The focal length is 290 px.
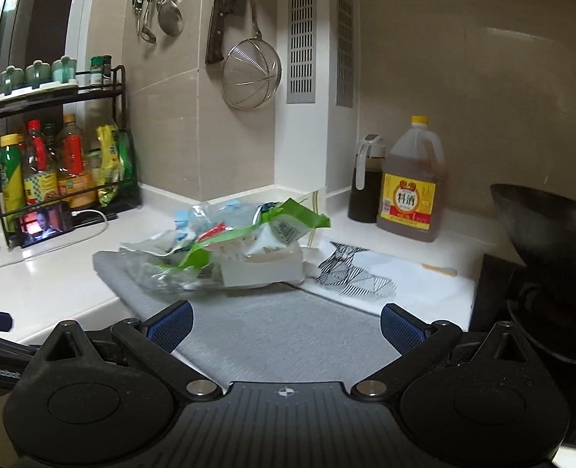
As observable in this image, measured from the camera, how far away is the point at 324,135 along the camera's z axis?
23.93 inches

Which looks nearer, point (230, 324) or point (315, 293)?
point (230, 324)

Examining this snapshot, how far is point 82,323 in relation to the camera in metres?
0.308

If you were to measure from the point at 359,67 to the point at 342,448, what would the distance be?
772mm

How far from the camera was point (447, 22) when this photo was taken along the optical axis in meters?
0.458

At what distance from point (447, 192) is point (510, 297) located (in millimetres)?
338

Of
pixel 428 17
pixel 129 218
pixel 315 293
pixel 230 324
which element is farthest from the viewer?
pixel 129 218

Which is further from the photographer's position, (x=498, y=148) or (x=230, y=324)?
(x=498, y=148)

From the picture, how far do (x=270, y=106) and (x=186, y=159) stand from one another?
0.786 feet

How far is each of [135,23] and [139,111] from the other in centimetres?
30.2

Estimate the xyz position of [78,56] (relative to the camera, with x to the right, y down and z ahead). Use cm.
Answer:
(-68.5, -58.3, 61.8)

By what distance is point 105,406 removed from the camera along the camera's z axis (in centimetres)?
4.2

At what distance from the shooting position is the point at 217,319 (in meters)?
0.315

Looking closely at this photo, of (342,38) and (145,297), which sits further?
(342,38)

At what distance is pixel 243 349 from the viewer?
0.876ft

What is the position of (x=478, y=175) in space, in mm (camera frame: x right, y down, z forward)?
(429, -133, 539)

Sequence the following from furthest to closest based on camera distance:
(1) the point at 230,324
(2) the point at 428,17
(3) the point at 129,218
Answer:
(3) the point at 129,218 → (2) the point at 428,17 → (1) the point at 230,324

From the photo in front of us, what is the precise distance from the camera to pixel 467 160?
1.794ft

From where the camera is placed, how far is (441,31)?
1.559 feet

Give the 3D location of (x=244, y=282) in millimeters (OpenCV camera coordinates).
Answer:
(-55, 61, 358)

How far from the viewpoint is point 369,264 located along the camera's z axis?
0.427 meters

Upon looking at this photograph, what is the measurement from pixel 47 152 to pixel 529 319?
1023 millimetres

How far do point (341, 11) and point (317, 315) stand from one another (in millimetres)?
656
